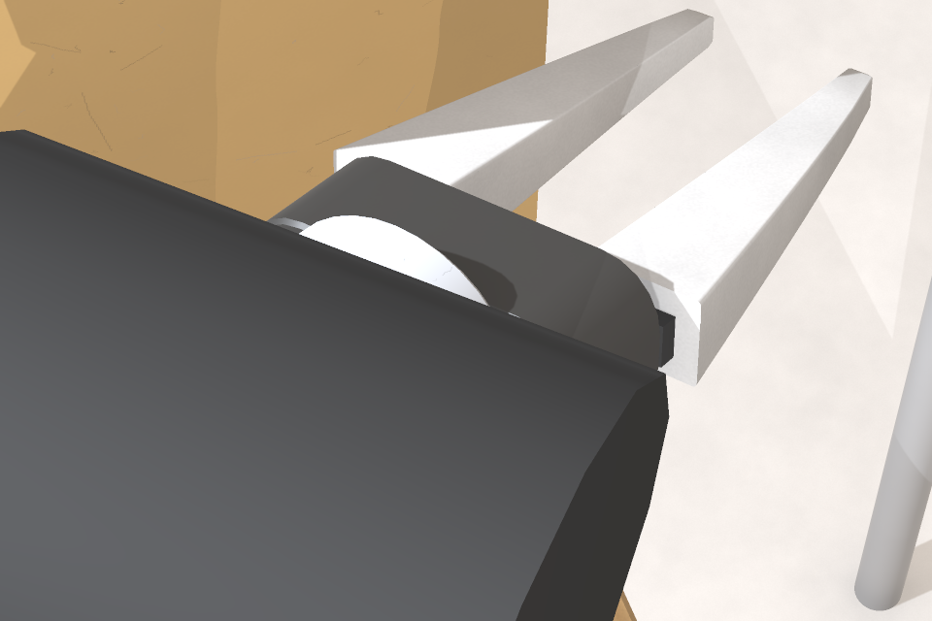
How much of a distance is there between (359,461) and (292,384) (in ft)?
0.05

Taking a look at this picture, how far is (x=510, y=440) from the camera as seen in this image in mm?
444

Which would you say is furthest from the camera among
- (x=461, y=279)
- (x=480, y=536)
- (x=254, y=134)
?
(x=254, y=134)

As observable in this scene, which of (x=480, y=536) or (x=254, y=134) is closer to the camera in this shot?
(x=480, y=536)

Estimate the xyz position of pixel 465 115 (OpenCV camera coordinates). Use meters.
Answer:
(0.000, -0.047, 0.806)

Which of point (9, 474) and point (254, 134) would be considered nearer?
point (9, 474)

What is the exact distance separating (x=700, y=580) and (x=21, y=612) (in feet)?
5.01

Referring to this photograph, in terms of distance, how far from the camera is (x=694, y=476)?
78.31 inches

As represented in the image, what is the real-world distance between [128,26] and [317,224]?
114mm

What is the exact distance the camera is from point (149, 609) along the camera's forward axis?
0.44m

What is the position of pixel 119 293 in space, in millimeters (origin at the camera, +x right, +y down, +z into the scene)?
(-47, -2, 455)

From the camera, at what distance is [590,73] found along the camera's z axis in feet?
2.71

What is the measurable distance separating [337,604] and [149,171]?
0.45m

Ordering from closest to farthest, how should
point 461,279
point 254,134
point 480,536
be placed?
point 480,536 → point 461,279 → point 254,134

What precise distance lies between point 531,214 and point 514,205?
0.17 meters

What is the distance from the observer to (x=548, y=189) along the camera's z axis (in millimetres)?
2094

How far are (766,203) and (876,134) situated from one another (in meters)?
1.36

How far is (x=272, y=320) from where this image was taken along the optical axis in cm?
45.6

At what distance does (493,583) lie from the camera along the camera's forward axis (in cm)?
43.3

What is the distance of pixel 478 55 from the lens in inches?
35.08

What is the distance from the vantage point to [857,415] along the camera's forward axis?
2012 millimetres

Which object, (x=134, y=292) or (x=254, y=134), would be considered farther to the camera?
(x=254, y=134)

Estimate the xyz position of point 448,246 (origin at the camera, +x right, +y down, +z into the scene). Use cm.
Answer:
(-0.4, -1.4, 74.0)
